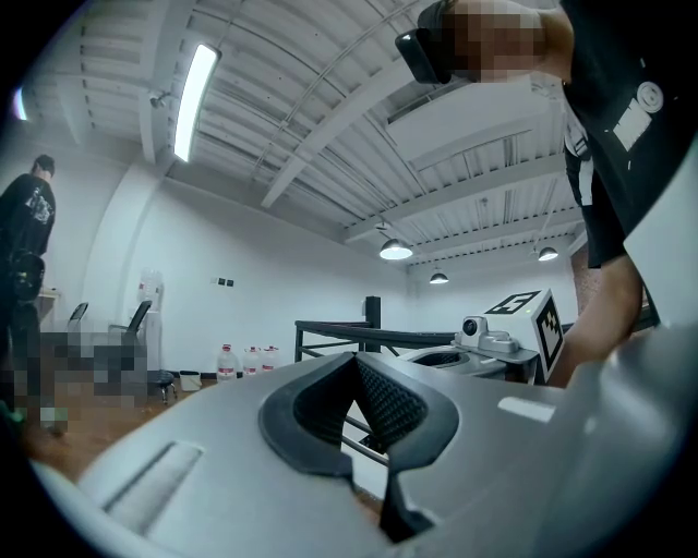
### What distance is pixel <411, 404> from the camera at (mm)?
61 millimetres

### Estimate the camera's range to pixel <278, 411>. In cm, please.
5.1 centimetres

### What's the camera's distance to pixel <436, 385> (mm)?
64 millimetres

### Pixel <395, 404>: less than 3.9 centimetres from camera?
No

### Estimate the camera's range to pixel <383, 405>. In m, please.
0.077 metres

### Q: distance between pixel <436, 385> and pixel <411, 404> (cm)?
1.5 centimetres

